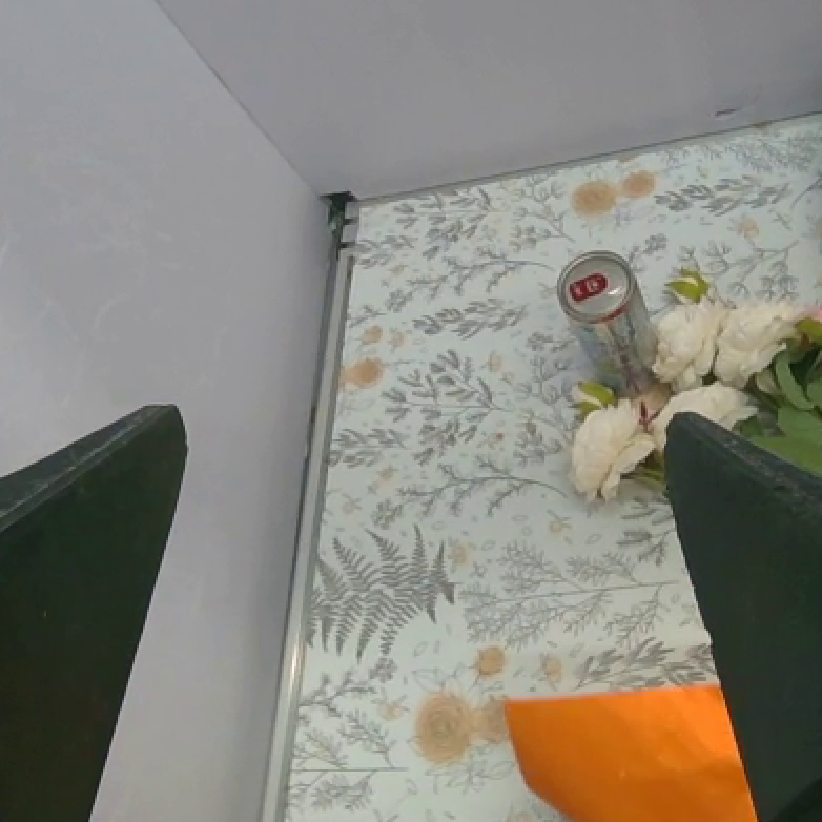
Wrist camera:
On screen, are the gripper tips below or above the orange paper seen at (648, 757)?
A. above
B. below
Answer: A.
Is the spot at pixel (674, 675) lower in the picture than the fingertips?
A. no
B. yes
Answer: B.
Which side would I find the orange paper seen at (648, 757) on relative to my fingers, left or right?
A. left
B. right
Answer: B.
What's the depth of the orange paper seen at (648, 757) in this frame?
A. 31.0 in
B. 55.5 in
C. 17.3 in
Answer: C.
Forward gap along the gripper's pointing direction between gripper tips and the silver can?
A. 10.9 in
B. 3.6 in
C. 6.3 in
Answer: A.
